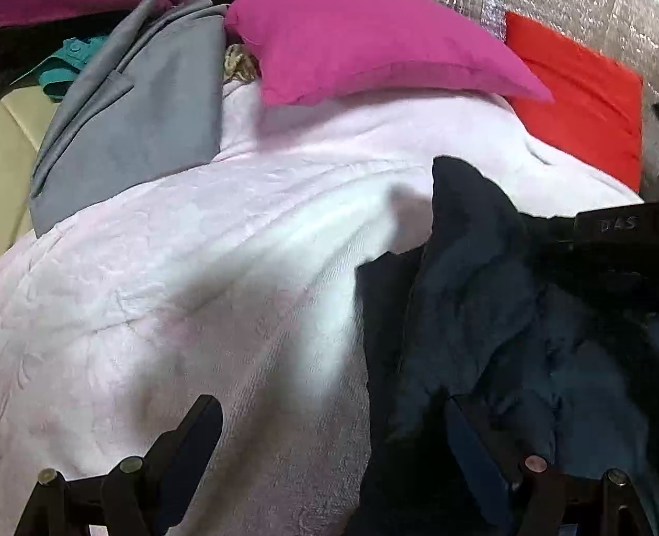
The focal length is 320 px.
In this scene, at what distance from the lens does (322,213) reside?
256 millimetres

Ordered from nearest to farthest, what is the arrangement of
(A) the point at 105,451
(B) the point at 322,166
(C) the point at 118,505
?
(C) the point at 118,505 → (A) the point at 105,451 → (B) the point at 322,166

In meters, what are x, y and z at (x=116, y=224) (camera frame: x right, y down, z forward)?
(-0.208, -0.049, 0.265)

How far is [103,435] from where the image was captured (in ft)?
0.436

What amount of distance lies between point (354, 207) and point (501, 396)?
0.191 m

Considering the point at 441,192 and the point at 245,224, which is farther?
the point at 245,224

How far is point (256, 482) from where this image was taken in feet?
0.409

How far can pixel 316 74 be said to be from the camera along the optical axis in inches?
10.22

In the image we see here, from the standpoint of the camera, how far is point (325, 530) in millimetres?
110

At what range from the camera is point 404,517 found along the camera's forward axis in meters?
0.080

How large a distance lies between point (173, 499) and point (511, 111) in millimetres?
574

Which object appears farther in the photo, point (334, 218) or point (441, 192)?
point (334, 218)

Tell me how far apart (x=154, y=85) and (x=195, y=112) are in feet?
0.260

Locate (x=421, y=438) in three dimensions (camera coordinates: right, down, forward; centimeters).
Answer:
(3.3, 6.0, 10.0)

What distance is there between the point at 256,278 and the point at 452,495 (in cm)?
16.9

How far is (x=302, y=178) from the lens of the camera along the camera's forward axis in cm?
30.6

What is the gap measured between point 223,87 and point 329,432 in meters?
0.430

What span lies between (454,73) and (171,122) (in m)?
0.332

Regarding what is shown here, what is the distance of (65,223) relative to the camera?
27.0 centimetres

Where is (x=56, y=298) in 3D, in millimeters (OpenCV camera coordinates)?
(-234, 16, 201)

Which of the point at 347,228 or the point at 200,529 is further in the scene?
the point at 347,228

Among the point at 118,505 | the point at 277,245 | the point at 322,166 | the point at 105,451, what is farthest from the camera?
the point at 322,166

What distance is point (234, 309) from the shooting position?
0.627 feet
